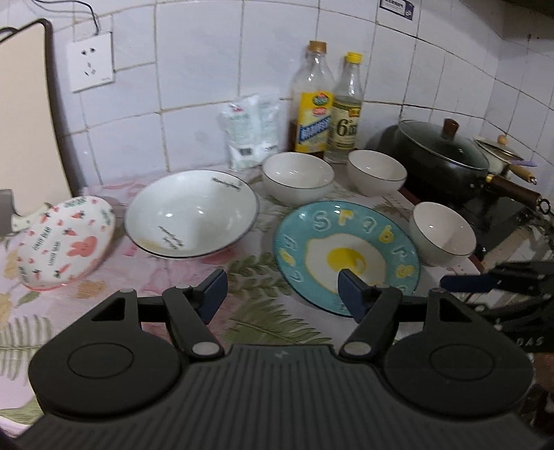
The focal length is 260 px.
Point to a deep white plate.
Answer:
(191,213)

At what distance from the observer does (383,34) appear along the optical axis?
1.520 ft

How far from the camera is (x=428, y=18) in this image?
0.457 meters

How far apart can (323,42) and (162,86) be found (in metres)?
0.305

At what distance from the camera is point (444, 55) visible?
21.69 inches

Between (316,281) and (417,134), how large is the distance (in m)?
0.413

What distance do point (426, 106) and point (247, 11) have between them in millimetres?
594

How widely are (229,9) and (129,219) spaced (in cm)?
38.5

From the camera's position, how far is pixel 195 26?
340 mm

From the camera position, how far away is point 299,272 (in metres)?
0.316

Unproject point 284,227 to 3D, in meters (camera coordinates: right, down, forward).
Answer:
(0.008, 0.020, 0.351)

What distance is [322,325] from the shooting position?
0.885 feet

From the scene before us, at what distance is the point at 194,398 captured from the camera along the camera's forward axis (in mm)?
42

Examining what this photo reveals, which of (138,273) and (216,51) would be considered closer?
(138,273)

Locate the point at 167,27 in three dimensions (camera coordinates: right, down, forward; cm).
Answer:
(-18.8, -31.2, 32.1)

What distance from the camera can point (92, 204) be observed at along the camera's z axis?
0.358 meters

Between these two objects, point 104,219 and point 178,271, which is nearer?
point 178,271
